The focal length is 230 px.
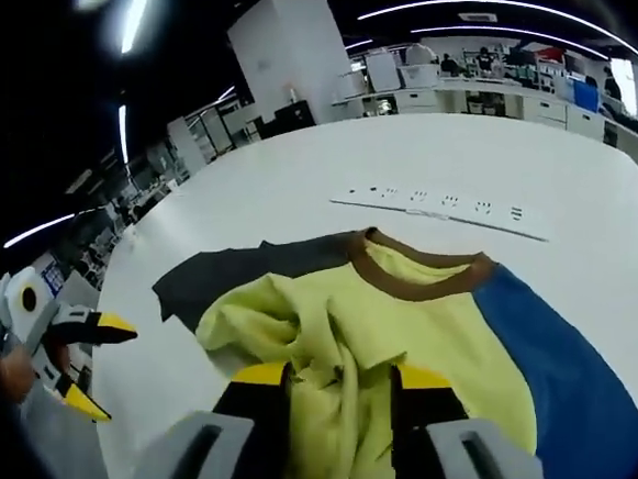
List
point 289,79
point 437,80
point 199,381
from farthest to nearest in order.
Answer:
point 289,79, point 437,80, point 199,381

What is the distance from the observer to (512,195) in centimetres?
21.5

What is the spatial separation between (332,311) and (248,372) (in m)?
0.058

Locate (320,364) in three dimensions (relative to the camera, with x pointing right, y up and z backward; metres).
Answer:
(0.000, -0.066, -0.111)

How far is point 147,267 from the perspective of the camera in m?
0.476

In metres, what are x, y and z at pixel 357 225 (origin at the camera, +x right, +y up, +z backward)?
(0.046, 0.017, -0.276)

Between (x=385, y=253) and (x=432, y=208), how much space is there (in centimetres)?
9.4

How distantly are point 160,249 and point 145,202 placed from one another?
187.49 inches

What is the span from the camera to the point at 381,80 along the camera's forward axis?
175.8 cm

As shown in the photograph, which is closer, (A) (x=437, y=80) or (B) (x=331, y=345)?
(B) (x=331, y=345)

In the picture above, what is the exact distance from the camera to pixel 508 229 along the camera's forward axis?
18.2 centimetres

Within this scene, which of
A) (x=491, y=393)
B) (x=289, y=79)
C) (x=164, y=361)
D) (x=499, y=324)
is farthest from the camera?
(x=289, y=79)

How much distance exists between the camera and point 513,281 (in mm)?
138

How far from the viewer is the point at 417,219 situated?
0.803ft

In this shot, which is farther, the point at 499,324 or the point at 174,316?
the point at 174,316

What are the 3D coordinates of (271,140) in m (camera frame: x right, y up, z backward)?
(-0.244, 0.505, -1.085)

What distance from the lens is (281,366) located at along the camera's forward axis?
0.320 feet

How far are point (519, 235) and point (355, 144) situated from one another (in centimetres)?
45.1

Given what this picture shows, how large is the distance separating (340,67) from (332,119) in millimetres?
831

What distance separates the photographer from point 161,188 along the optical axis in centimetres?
416.1

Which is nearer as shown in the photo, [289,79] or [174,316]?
[174,316]

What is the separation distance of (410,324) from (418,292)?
0.032 meters

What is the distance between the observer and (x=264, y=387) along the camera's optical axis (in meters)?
0.081
